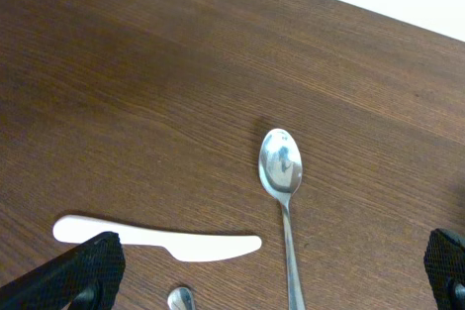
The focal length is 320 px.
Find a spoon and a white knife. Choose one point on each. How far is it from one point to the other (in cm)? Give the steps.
Spoon: pixel (279, 157), depth ~ 29.7 cm
White knife: pixel (193, 248), depth ~ 27.6 cm
Offset across the image ~ 10.6 cm
Depth offset = 29.7 - 27.6 = 2.1 cm
Straight-line distance = sqrt(offset across the image**2 + depth offset**2) = sqrt(10.6**2 + 2.1**2) = 10.8 cm
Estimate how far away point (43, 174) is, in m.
0.298
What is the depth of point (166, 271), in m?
0.268
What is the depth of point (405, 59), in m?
0.382
